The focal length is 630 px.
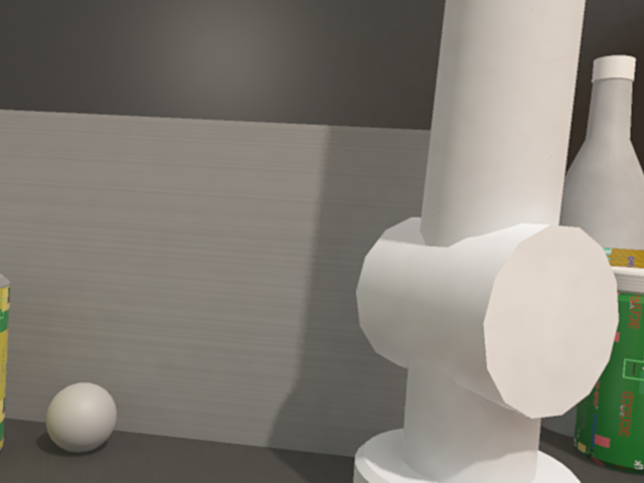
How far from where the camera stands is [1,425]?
1.227ft

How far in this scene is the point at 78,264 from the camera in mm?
432

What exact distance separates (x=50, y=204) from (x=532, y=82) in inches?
12.74

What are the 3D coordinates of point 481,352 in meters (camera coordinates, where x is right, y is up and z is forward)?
(0.068, -0.048, 0.271)

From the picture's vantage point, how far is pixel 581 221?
497 millimetres

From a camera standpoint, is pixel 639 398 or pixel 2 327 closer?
pixel 2 327

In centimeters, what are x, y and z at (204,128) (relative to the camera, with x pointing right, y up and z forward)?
(-8.0, 7.7, 42.2)

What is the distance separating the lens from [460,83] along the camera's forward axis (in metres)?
0.308

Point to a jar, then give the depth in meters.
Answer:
[639, 377], 0.424 meters

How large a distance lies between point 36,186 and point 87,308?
9.3 cm

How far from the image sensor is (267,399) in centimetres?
42.5

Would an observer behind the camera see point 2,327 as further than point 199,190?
No

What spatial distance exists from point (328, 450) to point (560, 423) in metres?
0.202

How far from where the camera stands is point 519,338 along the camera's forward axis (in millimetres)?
278

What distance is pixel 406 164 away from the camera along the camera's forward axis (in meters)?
0.412

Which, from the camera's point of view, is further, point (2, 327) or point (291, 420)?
point (291, 420)

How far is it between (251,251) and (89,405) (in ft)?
0.462

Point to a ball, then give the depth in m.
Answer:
[81, 417], 0.375 m

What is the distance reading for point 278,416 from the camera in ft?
1.394
